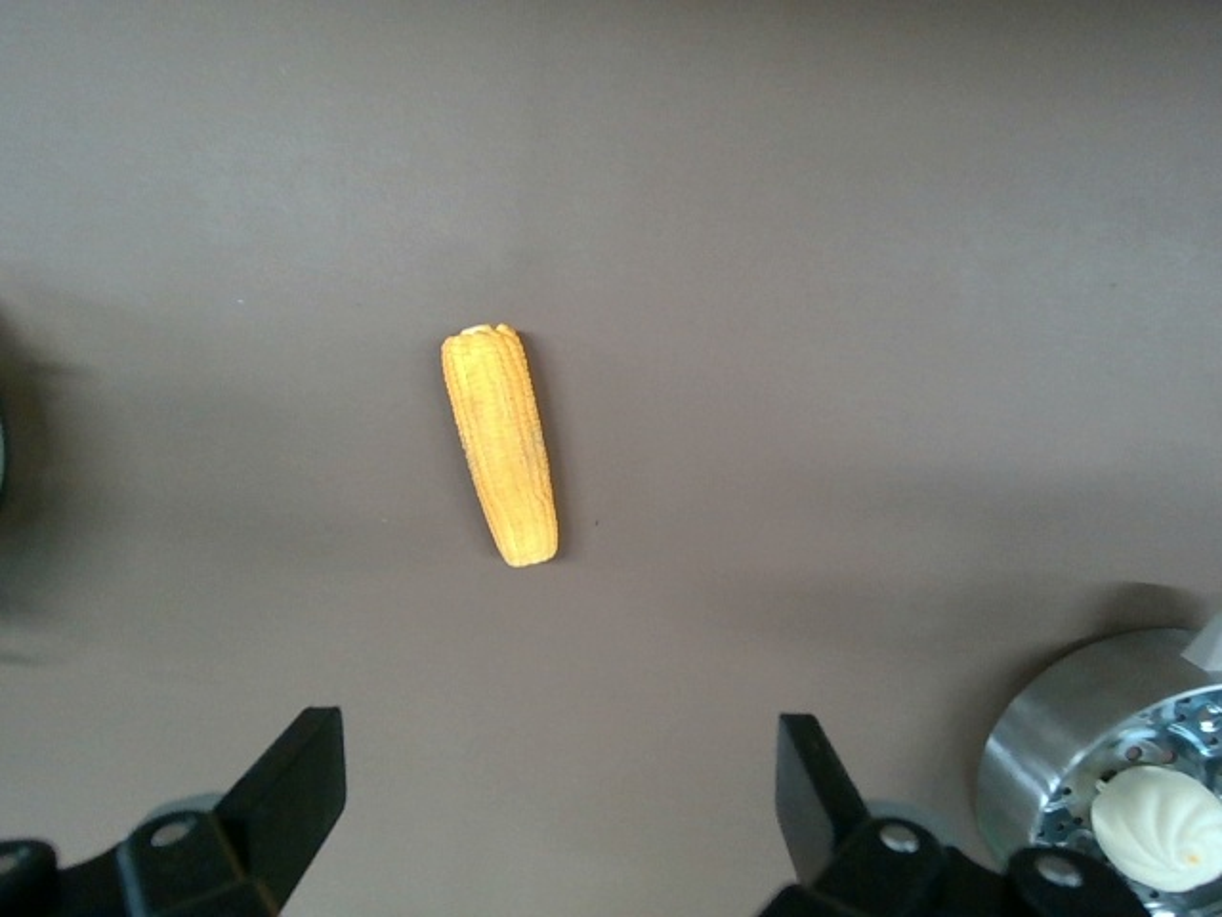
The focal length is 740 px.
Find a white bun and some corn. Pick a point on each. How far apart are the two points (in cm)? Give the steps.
White bun: pixel (1159, 822), depth ≈ 47.8 cm
Corn: pixel (503, 469), depth ≈ 45.6 cm
Offset across the image ≈ 48.3 cm
Depth offset = 47.8 - 45.6 = 2.2 cm
Straight-line distance = √(offset across the image² + depth offset²) = √(48.3² + 2.2²) = 48.4 cm
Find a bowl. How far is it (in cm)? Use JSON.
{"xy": [1077, 755], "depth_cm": 43.2}
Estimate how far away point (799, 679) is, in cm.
51.8
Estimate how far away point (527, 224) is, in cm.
46.8
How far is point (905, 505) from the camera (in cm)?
48.9
